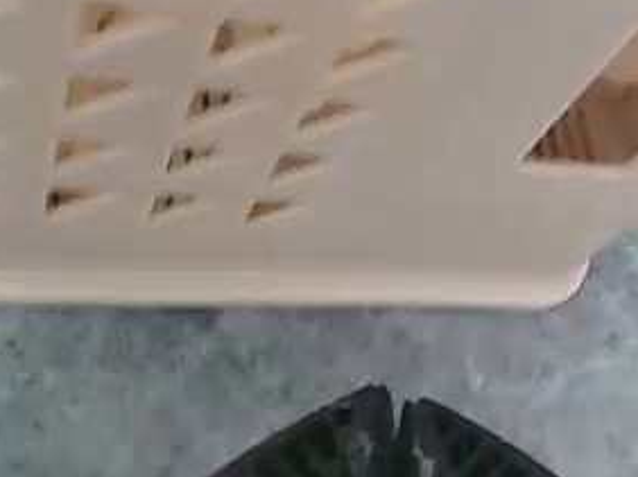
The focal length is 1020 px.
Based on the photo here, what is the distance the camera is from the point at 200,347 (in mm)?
190

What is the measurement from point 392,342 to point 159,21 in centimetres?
9.7

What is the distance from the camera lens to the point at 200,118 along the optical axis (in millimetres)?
139

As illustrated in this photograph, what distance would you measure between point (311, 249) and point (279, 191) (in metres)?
0.024

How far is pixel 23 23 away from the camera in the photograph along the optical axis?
120 millimetres

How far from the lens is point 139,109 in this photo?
0.446ft

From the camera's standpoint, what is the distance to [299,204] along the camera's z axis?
0.164 m

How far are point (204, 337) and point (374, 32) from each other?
0.277ft

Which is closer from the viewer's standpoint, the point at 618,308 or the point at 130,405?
the point at 130,405

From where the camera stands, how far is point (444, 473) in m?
0.119

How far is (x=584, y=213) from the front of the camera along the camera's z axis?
18.0 centimetres

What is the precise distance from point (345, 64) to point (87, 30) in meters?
0.030

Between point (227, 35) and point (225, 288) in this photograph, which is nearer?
point (227, 35)

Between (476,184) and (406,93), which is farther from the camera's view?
(476,184)

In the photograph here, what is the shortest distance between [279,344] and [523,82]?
0.259ft

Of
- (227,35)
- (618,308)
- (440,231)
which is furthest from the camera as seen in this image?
(618,308)

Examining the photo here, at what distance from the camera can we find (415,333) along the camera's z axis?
0.202m

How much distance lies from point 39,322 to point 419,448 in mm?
86

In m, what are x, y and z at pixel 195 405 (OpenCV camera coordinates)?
(-0.021, 0.029, 0.185)

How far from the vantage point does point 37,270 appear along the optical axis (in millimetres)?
180

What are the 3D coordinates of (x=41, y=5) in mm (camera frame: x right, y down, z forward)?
(-30, -25, 117)

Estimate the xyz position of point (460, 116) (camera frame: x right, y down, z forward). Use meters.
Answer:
(0.020, -0.017, 0.143)

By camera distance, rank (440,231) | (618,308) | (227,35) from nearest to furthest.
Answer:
(227,35) → (440,231) → (618,308)
